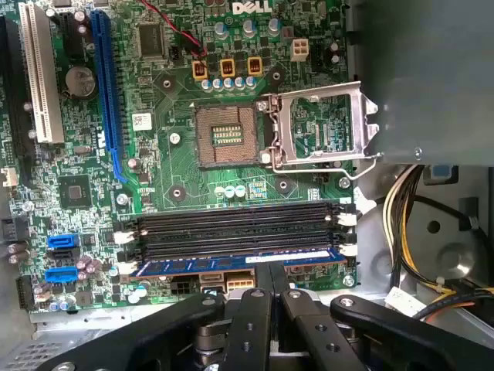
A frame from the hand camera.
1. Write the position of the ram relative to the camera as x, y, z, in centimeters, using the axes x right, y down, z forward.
(-0.5, 4.7, 19.4)
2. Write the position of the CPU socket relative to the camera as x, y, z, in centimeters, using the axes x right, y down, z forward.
(-1.5, -3.7, 21.1)
